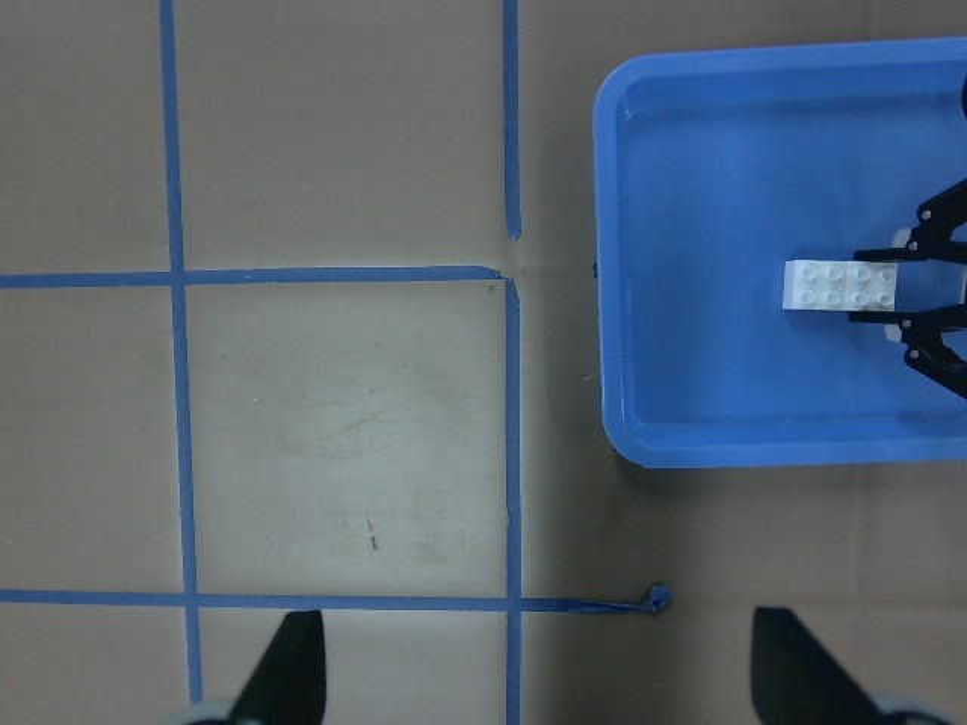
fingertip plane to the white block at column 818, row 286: 0.308 m.
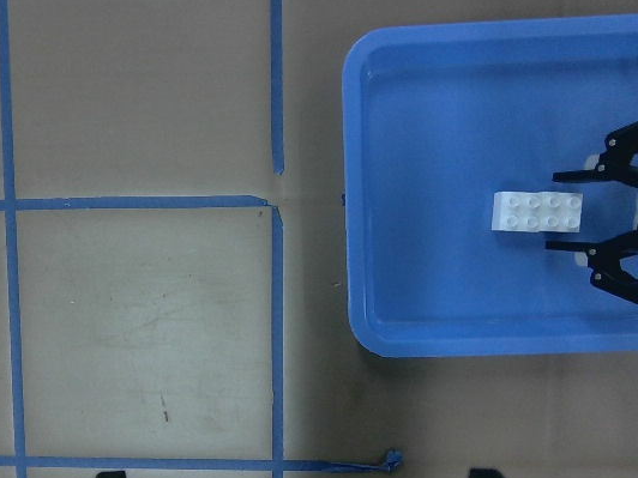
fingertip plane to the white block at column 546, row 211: 0.307 m.
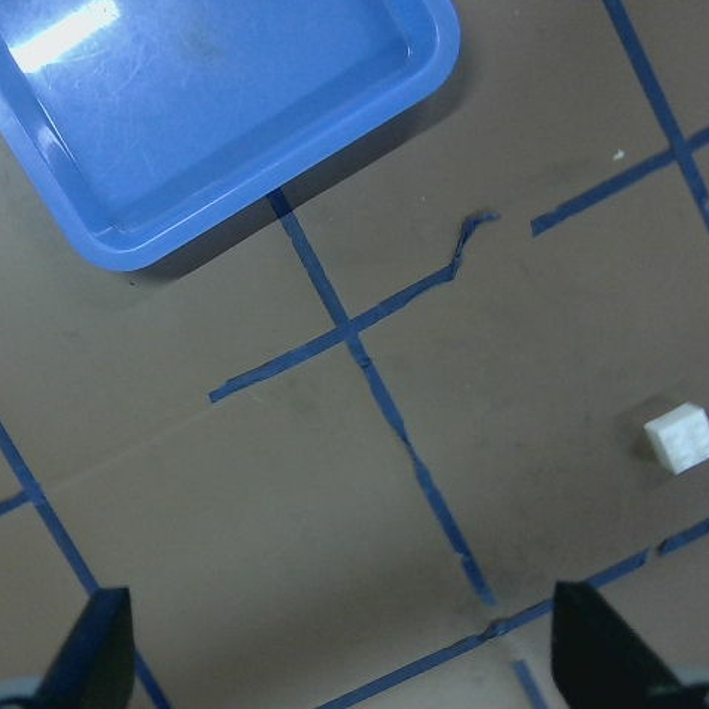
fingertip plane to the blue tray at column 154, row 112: 0.297 m.
